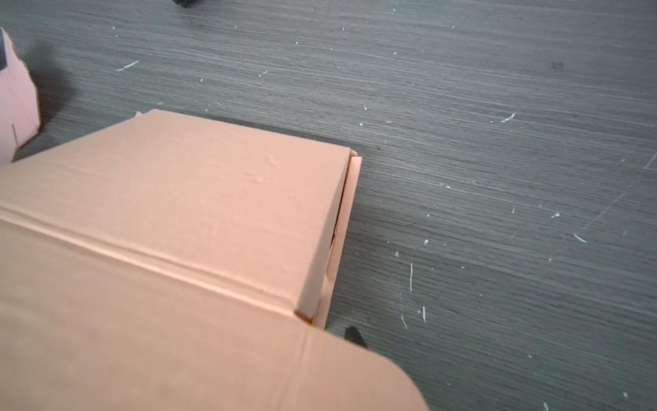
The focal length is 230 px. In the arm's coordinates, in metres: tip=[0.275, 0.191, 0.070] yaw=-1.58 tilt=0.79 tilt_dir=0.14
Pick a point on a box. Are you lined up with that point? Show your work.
Box: at (174, 224)
Going straight down, the gripper lands at: (325, 319)
Error right in the image ≈ -0.057 m
Error up in the image ≈ 0.043 m
Image right, in the arm's axes = (cos(yaw), sin(yaw)) = (cos(-1.58), sin(-1.58)) = (-0.009, -1.000)
Image up, in the arm's axes = (-sin(yaw), cos(yaw)) = (1.000, -0.009)
Move = error right × image right + error up × image up = -0.057 × (-0.009, -1.000) + 0.043 × (1.000, -0.009) = (0.044, 0.057) m
New position = tip + move = (0.275, 0.191) + (0.044, 0.057) = (0.319, 0.248) m
Length of the move = √(0.044² + 0.057²) = 0.072 m
Lined up (within 0.02 m)? 0.072 ≥ 0.02, so no
